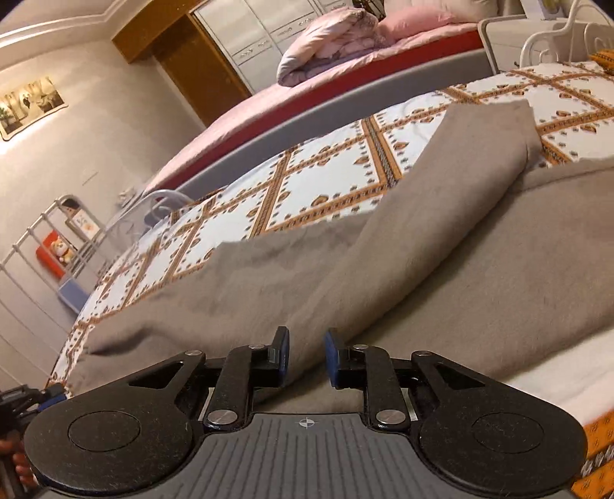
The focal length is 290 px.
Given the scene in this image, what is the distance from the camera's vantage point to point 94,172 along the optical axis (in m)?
2.241

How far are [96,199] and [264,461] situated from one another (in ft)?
10.149

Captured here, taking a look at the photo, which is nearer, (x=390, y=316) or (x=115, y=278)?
(x=390, y=316)

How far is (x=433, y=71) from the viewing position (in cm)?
83.3

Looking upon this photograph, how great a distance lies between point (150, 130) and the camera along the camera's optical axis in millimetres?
3001

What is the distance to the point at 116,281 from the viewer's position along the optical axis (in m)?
0.586

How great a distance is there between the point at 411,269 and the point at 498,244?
73 mm

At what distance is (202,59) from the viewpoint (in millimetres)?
3199

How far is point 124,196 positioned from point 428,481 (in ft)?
9.899

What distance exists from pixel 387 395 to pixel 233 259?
0.292m

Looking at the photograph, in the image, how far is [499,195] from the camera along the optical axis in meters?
0.204

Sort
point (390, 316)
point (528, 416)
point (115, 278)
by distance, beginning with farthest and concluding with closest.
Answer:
point (115, 278), point (390, 316), point (528, 416)

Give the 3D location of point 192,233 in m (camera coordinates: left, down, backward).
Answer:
(0.213, -0.062, -0.508)

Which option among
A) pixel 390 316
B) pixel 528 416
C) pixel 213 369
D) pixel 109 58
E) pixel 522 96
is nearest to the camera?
pixel 528 416

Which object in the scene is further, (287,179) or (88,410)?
(287,179)

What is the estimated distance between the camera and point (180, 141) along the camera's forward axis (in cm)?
347.1

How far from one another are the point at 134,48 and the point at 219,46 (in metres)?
1.315

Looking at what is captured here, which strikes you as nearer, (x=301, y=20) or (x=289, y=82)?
(x=289, y=82)

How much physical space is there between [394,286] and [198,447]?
0.166 metres

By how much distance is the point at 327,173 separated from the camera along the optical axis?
404 millimetres

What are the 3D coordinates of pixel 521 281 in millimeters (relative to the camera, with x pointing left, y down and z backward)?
(-142, 10, -150)

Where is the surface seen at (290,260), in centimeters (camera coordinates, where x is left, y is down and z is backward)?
(1.6, -0.6, -28.4)

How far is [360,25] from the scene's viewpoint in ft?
2.970
